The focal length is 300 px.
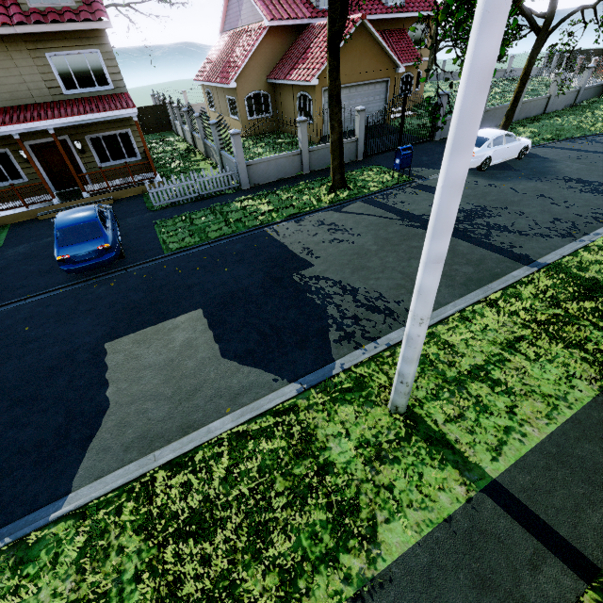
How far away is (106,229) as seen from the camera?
32.4 feet

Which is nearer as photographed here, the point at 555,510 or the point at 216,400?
the point at 555,510

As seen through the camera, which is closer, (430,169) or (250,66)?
(430,169)

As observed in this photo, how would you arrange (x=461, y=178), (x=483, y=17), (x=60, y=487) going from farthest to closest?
(x=60, y=487), (x=461, y=178), (x=483, y=17)

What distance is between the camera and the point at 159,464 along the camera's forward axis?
4949 millimetres

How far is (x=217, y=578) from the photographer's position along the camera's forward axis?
3770 mm

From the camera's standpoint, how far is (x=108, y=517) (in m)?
4.45

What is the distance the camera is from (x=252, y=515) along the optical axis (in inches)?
167

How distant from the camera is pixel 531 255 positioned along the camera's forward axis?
8766mm

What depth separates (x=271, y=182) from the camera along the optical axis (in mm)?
14938

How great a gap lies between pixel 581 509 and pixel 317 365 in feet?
14.2

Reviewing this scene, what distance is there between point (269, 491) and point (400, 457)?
2071mm

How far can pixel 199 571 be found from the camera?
151 inches

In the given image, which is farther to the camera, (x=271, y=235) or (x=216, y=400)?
(x=271, y=235)

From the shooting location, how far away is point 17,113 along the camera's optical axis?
12.0 m

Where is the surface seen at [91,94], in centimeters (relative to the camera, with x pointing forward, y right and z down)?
(1348, -938, -925)

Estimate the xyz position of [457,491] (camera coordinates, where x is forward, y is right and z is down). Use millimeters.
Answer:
(4285, 2216, 2698)

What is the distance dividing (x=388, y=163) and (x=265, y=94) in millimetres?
12318

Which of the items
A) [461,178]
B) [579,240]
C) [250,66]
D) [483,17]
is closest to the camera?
[483,17]

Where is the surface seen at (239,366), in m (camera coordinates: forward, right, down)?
(6.42, -1.31, 1.39)

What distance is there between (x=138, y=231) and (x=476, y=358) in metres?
12.0

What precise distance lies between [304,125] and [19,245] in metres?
12.8

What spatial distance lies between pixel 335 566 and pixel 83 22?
61.8 ft
